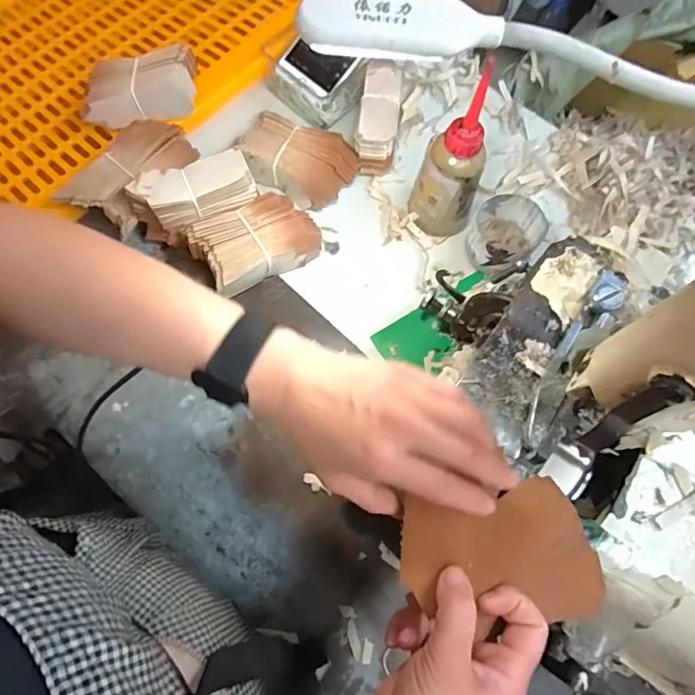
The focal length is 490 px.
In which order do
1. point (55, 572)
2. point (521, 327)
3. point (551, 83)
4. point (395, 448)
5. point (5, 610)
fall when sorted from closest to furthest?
point (5, 610) < point (55, 572) < point (395, 448) < point (521, 327) < point (551, 83)

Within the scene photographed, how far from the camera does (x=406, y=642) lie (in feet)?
0.907

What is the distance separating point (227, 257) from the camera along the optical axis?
0.470 metres

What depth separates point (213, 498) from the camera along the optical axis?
17.34 inches

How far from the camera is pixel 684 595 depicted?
29.7cm

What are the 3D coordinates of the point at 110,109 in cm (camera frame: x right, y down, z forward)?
(-24.5, -24.5, 52.3)

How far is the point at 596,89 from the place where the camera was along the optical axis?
1034 millimetres

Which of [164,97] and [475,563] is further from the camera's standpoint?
[164,97]

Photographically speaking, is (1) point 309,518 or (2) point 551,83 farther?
(2) point 551,83

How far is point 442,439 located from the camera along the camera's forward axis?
27.2 centimetres

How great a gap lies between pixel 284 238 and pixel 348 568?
0.313 metres

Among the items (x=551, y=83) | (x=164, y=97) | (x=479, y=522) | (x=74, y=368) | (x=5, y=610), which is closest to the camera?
(x=5, y=610)

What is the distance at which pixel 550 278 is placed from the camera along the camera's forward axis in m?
0.371

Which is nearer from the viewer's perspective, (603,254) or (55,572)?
(55,572)

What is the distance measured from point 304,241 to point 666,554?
0.384 metres

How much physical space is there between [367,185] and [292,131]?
0.314 ft

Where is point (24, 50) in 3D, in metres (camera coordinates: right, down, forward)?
(-0.401, -0.367, 0.632)

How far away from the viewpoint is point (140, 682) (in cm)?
19.5

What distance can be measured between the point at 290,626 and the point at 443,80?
23.71 inches

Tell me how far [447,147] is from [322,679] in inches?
18.42

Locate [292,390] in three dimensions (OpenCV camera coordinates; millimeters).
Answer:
(-32, 25, 281)

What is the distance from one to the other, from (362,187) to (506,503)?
0.374 m

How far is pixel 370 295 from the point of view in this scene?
51.3cm
